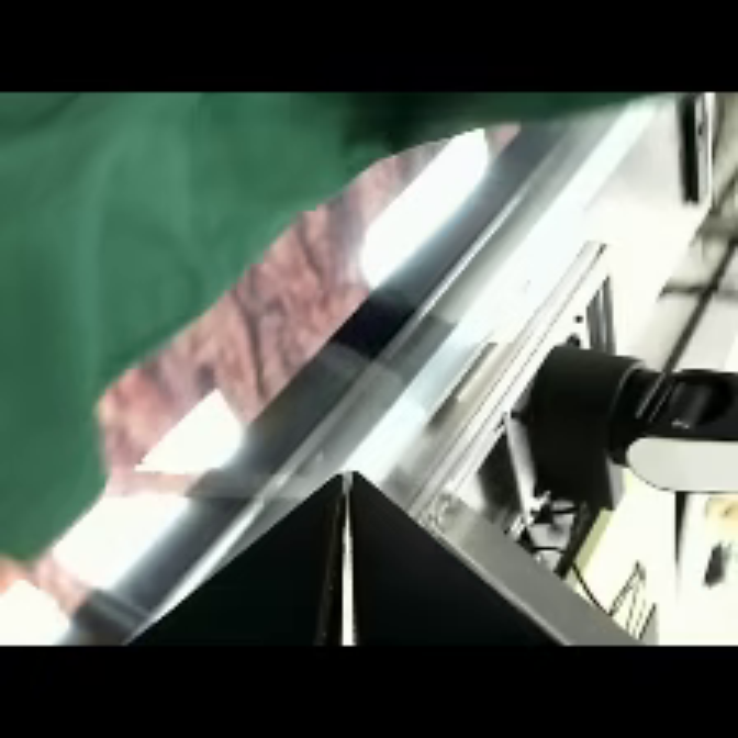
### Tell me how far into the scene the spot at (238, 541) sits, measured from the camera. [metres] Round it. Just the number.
0.47

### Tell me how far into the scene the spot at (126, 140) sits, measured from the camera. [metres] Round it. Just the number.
0.33

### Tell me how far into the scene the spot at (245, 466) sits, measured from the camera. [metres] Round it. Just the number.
0.46

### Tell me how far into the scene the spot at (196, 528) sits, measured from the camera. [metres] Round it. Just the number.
0.44

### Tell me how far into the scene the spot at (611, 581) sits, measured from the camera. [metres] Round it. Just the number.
0.94

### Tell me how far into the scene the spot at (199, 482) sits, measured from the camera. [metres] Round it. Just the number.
0.43

